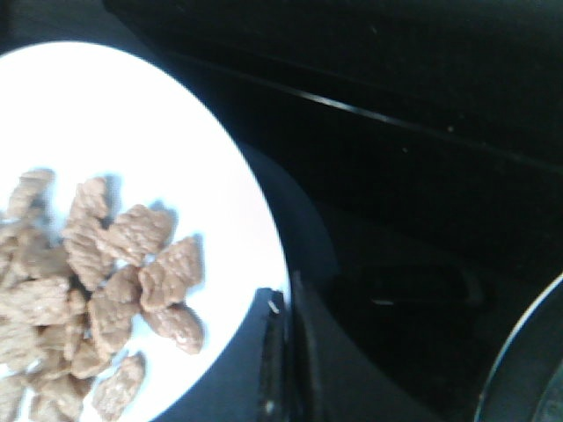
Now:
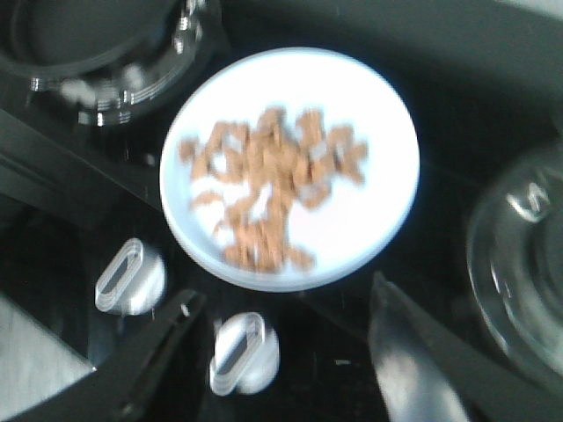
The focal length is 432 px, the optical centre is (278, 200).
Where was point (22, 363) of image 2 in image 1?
out of view
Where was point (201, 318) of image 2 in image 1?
on the gripper
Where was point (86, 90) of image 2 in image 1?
out of view
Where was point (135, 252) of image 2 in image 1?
out of view
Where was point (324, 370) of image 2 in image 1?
out of view
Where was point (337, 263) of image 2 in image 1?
out of view
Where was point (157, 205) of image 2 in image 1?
out of view
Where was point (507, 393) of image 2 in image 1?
on the gripper
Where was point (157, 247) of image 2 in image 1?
out of view
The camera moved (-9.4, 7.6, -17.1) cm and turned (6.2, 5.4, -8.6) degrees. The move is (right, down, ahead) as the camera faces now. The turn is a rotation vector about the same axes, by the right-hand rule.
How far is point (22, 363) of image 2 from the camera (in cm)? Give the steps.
In image 1: out of view, so can't triangulate
Depth ≈ 32.3 cm
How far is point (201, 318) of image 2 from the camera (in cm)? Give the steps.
In image 1: it moves with the camera, so can't triangulate
Depth ≈ 10.7 cm
